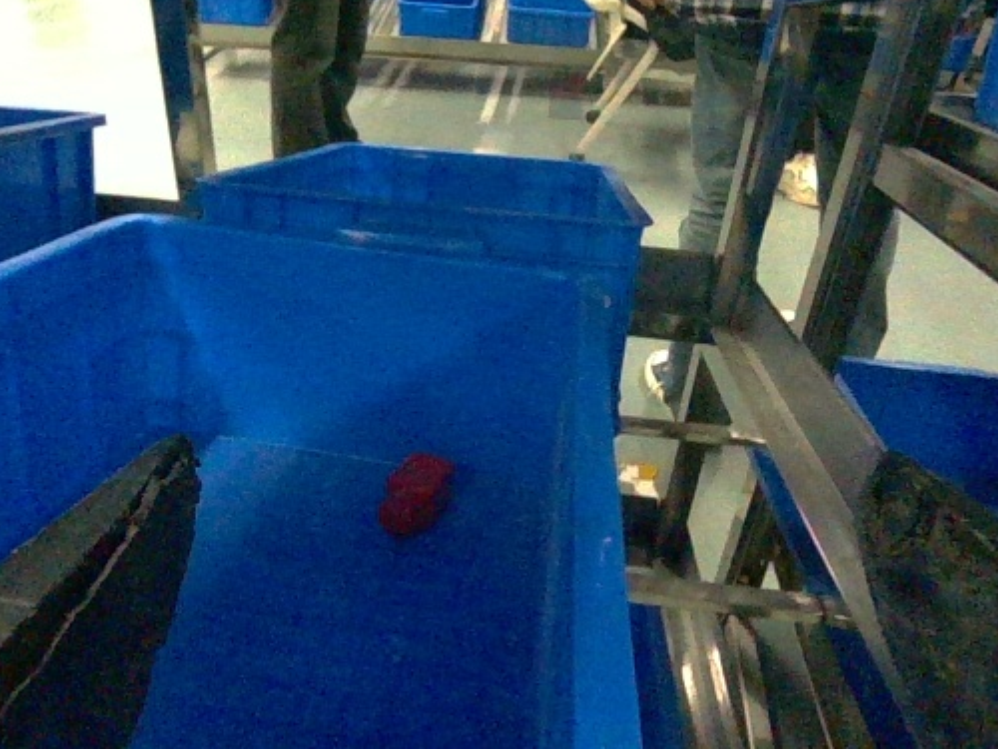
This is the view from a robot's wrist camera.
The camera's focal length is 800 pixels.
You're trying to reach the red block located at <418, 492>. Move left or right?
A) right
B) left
B

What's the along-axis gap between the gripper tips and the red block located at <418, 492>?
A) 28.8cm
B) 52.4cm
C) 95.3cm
A

